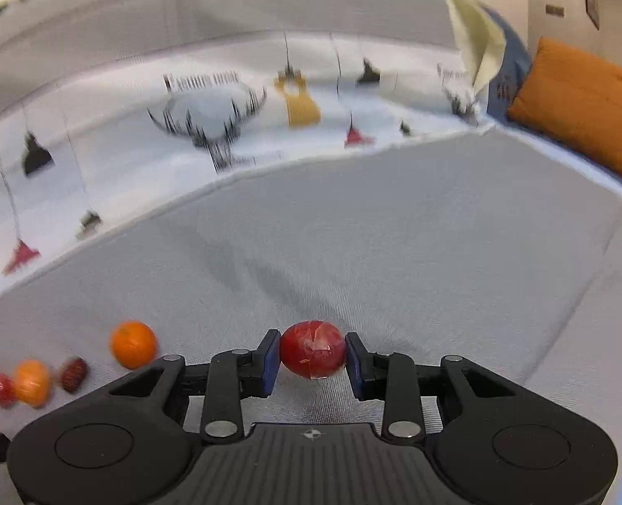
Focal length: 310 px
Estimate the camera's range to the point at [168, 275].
The camera is separated from the point at [168, 275] by 27.3 cm.
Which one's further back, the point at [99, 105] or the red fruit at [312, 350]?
In this photo, of the point at [99, 105] and the red fruit at [312, 350], the more distant one is the point at [99, 105].
